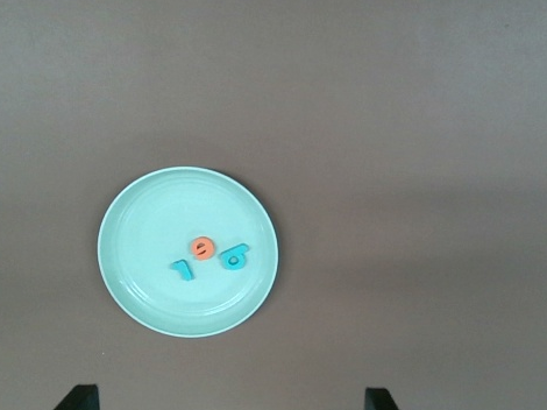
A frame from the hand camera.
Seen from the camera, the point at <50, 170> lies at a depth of 495 mm.
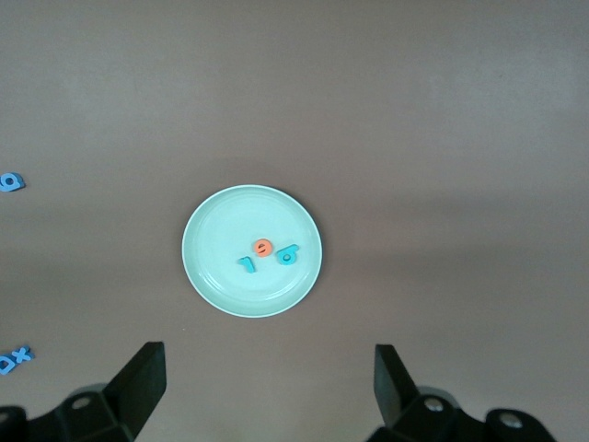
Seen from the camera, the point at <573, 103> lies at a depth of 483 mm.
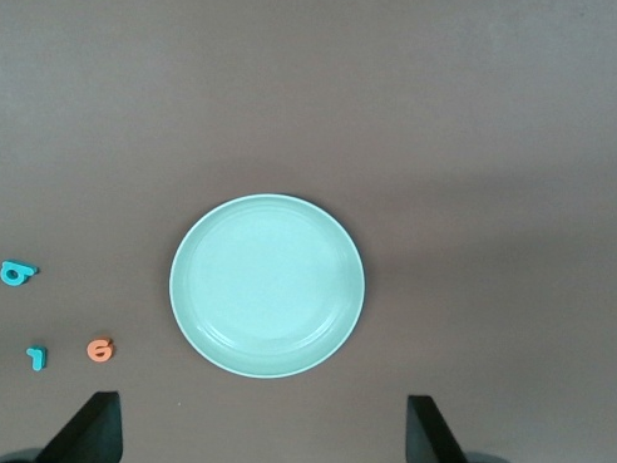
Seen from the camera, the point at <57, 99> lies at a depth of 464 mm.
